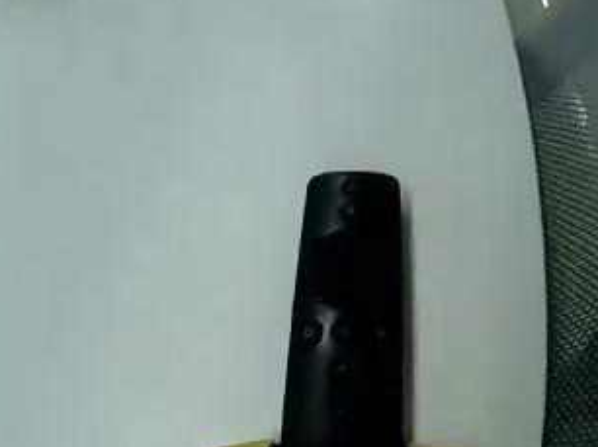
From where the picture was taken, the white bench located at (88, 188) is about 20 centimeters away.
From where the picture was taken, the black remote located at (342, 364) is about 12 centimeters away.
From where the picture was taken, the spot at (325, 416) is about 11 centimeters away.
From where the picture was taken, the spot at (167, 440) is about 13 centimeters away.
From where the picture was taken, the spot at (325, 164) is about 19 centimeters away.
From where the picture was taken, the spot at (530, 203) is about 16 centimeters away.
